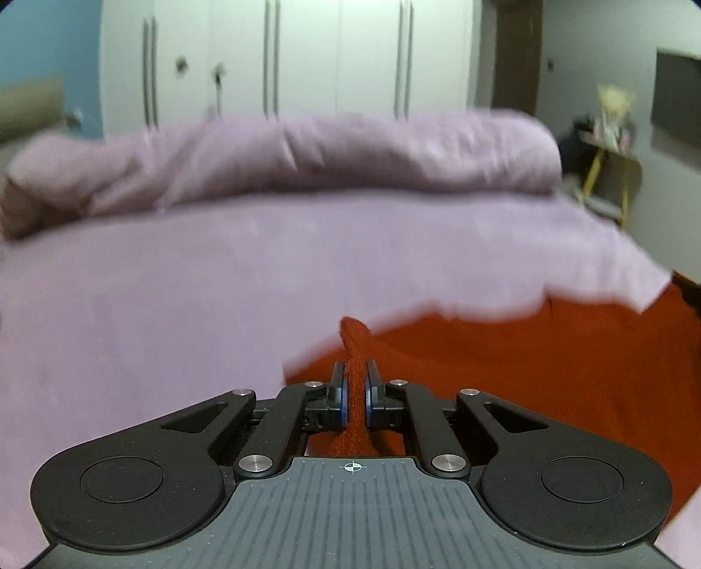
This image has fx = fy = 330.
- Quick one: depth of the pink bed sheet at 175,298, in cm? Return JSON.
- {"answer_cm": 36.0}
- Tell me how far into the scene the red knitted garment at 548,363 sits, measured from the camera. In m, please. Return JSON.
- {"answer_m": 0.244}
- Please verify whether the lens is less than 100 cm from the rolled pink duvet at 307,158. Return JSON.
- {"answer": true}
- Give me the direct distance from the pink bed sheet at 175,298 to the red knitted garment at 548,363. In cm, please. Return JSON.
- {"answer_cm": 40.8}
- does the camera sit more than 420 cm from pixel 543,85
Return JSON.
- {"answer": false}
